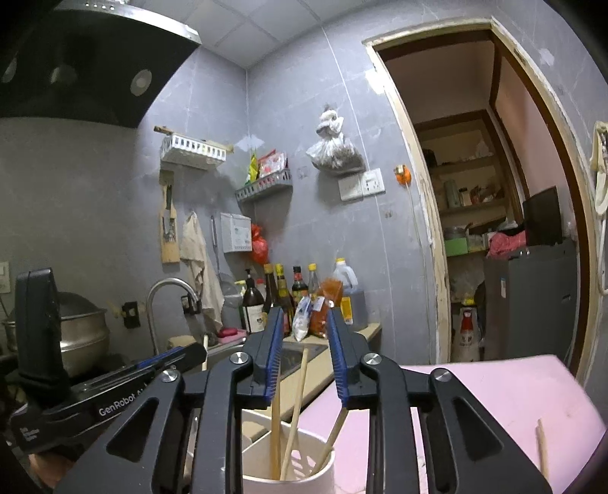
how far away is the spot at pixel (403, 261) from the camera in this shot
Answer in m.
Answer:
0.735 metres
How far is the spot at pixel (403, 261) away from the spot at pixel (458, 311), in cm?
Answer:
124.4 centimetres
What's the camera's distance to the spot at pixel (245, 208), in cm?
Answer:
105.7 centimetres
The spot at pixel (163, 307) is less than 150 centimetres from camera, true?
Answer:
yes
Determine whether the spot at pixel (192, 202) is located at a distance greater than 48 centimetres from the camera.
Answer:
yes
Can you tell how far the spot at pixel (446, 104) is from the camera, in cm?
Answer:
146.8 centimetres
